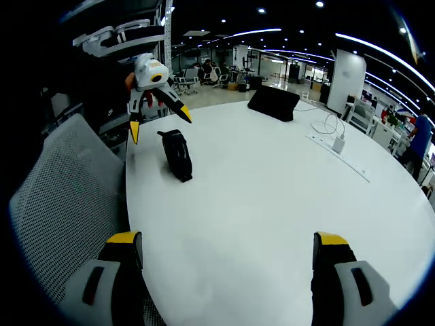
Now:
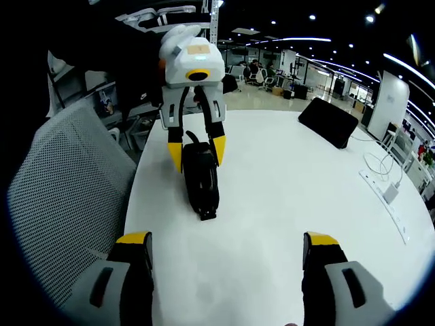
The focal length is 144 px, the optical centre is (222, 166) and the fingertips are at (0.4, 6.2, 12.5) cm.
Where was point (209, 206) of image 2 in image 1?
[185, 171]
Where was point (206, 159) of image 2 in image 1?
[179, 137]
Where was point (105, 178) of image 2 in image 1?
[99, 183]
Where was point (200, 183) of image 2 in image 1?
[178, 152]
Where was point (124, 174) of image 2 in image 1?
[116, 174]
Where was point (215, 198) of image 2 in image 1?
[189, 164]
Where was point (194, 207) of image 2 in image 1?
[175, 174]
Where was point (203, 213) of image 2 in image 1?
[182, 178]
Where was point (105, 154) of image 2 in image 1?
[98, 161]
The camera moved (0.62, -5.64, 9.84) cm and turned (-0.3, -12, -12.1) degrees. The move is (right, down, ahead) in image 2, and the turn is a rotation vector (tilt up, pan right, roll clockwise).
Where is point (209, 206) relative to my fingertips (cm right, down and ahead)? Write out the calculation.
Same point in image 1: (185, 171)
Lens distortion: small
Without the rotation = (185, 171) rotated by (0.3, 12, 12.1) degrees = (216, 166)
Disparity in y = 166 - 206 = -40 px
Pixels from centre = 166 - 166 = 0 px
Depth = (focal length × move down - pixels from centre × move ahead) / disparity = (144 × (-5.64) - 0 × 9.84) / (-40) = (-812.16 - 0) / (-40) = -812.16 / (-40) = 20.3 cm
Right of the camera ≈ -2.0 cm
Down from the camera ≈ 5.8 cm
Offset = (right, down, depth) - fingertips = (-2.0, 5.8, 20.3) - (0.4, 6.2, 12.5) = (-2.4, -0.4, 7.8) cm
Is that point where the fingertips would close? no
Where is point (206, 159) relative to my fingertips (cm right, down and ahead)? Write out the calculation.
Same point in image 1: (179, 137)
Lens distortion: too large to triangulate
Depth ≈ 17.9 cm
Right of the camera = (x - centre x) × depth / focal length = (206 - 222) × 17.9 / 144 = -2.0 cm
Down from the camera = (y - centre y) × depth / focal length = (159 - 166) × 17.9 / 144 = -0.9 cm
Offset = (right, down, depth) - fingertips = (-2.0, -0.9, 17.9) - (0.4, 6.2, 12.5) = (-2.4, -7.1, 5.4) cm
Is that point where the fingertips would close? no
